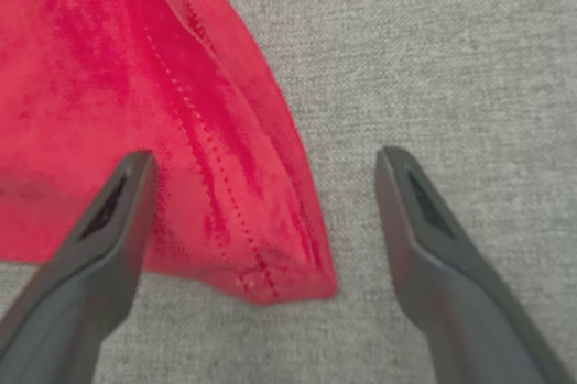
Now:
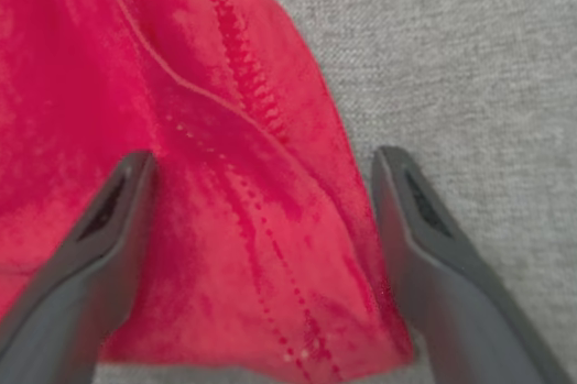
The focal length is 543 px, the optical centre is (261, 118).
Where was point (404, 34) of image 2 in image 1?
[336, 29]
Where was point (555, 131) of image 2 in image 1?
[443, 95]
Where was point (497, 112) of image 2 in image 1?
[402, 83]
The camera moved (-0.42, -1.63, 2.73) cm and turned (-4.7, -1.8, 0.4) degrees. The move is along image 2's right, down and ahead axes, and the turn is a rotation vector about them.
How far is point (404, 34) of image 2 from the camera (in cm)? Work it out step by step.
Match in image 1: (336, 29)
Lens distortion: small
With the camera's turn undone = (336, 29) rotated by (4.7, 1.8, -0.4) degrees = (354, -19)
Disparity in y = -19 - 34 = -53 px
Pixels from centre = -19 - 118 = -137 px
Depth = (focal length * move down - pixels from centre * move ahead) / disparity = (543 * (-1.63) - (-137) * 2.73) / (-53) = (-885.09 - (-374.01)) / (-53) = -511.08 / (-53) = 9.6 cm
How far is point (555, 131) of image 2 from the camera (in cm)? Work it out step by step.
Match in image 1: (443, 95)
Lens distortion: small
With the camera's turn undone = (443, 95) rotated by (4.7, 1.8, -0.4) degrees = (463, 48)
Disparity in x = 463 - 555 = -92 px
Pixels from centre = 463 - 261 = 202 px
Depth = (focal length * move right - pixels from centre * move ahead) / disparity = (543 * (-0.42) - 202 * 2.73) / (-92) = (-228.06 - 551.46) / (-92) = -779.52 / (-92) = 8.5 cm
